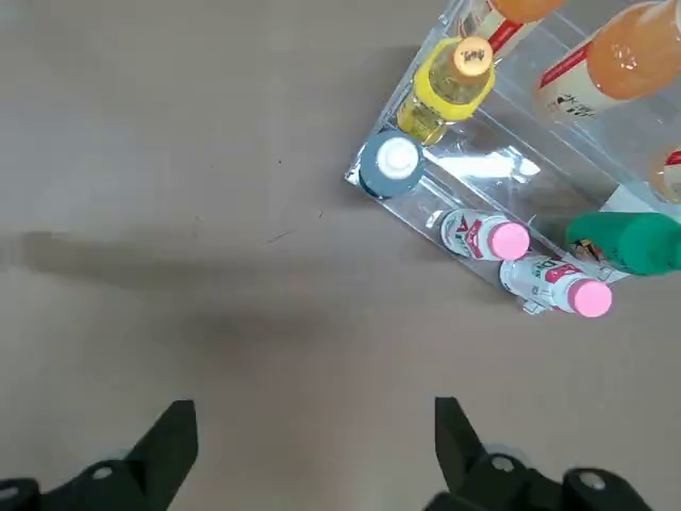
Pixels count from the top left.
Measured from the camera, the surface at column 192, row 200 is 628 millimeters away.
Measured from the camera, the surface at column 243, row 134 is 614 millimeters away.
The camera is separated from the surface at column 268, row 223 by 630 millimeters.
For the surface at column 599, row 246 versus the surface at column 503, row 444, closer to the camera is the surface at column 599, row 246.
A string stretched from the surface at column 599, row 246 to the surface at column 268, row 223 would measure 437 millimeters.
